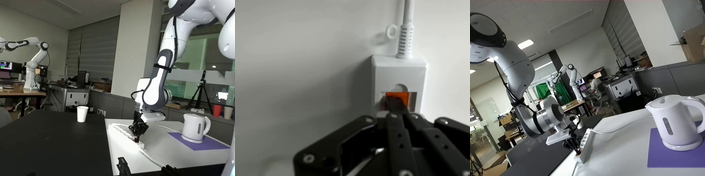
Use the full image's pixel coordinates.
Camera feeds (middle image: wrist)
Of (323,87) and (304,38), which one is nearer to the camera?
(304,38)

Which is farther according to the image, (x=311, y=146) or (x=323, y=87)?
(x=323, y=87)

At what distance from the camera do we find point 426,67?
15.8cm

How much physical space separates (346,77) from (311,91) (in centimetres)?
4.7

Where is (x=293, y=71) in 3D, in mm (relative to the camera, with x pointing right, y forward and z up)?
(-66, 208, 19)

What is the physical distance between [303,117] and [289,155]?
7.1 centimetres

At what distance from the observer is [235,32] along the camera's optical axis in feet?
0.639

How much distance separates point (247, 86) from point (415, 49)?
198mm

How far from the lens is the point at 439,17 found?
0.172 meters

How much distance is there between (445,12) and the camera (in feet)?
0.558

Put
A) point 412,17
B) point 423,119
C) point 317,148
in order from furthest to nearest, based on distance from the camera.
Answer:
point 412,17 → point 423,119 → point 317,148

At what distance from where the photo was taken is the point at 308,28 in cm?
18.7

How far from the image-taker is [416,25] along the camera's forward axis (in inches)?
6.93

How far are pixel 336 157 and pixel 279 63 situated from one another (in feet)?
0.492

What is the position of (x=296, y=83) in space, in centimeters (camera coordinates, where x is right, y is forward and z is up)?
(-6.5, 21.3, 0.6)

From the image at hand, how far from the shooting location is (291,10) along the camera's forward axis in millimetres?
181

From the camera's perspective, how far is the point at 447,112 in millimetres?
215
